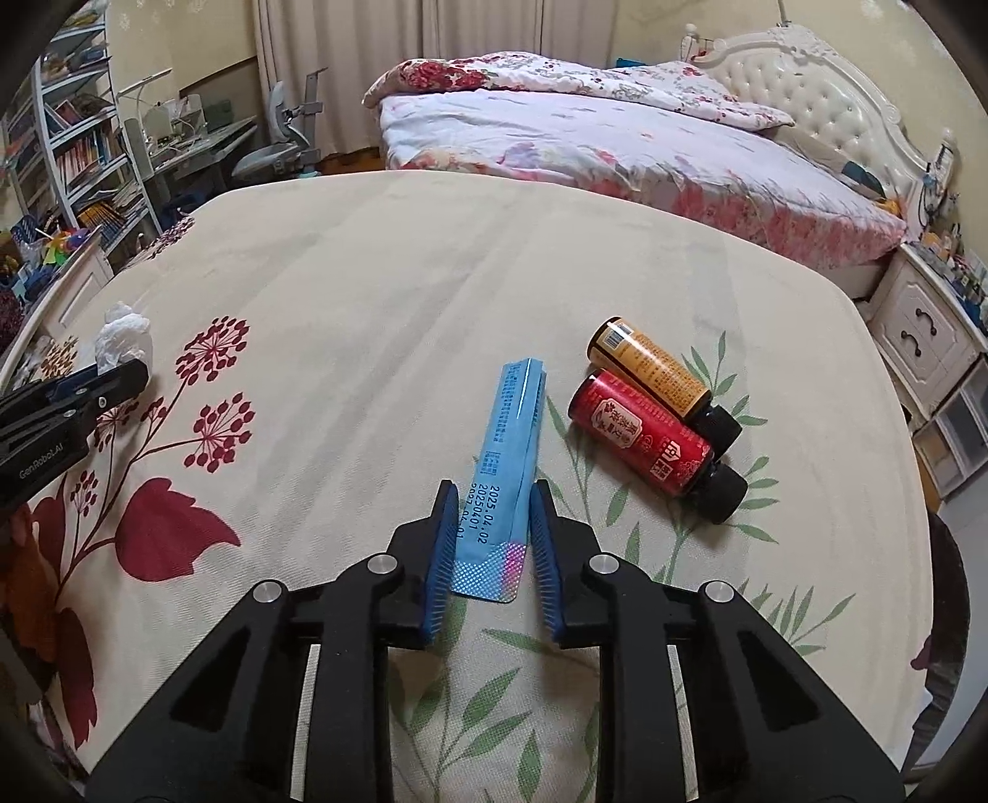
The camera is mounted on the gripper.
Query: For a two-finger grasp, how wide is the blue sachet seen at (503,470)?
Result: 1.9 cm
